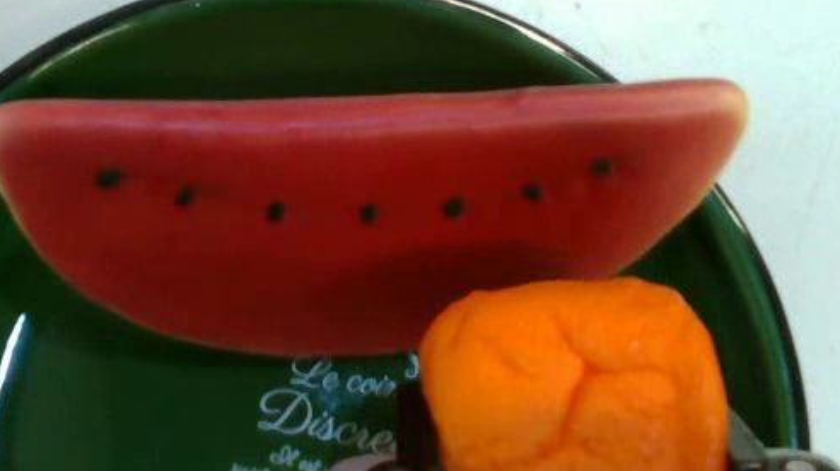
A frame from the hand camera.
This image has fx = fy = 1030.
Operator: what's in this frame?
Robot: A toy-looking watermelon slice lies on a dark green plate with white lettering, with a wrinkled orange object in front of it at the bottom of the view, all on a pale surface.
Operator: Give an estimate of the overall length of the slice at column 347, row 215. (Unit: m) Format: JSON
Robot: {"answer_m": 0.141}
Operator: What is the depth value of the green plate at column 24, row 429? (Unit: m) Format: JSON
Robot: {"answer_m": 0.255}
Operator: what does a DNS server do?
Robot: It translates domain names into IP addresses.
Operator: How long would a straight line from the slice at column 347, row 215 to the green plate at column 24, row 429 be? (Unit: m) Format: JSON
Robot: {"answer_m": 0.104}
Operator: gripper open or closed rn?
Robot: I can't tell for sure, since the gripper is mostly out of frame or hidden behind the orange object.
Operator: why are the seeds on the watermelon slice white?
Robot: They aren't white, the seeds are black.
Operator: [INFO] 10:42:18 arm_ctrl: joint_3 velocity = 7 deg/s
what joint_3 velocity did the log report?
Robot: 7 deg/s
